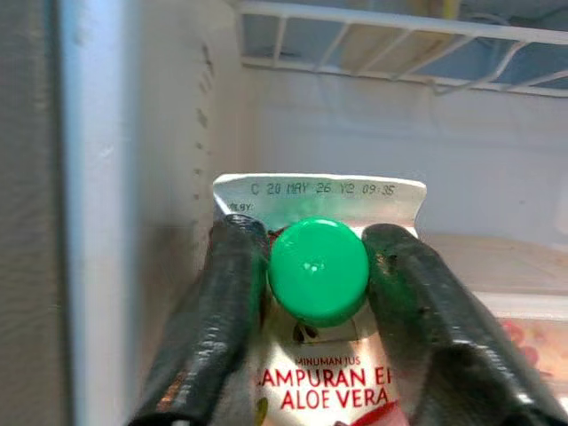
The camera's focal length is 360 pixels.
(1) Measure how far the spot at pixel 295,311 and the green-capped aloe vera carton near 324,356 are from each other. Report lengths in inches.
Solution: About 0.7 in.
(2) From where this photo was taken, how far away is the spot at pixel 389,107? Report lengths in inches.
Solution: About 9.8 in.
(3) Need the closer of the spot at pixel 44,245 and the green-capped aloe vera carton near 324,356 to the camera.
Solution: The spot at pixel 44,245.
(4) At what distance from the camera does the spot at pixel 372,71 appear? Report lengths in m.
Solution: About 0.246 m.
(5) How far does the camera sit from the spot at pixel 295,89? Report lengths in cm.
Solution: About 24.2 cm.
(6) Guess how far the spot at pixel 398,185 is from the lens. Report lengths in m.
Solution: About 0.104 m.
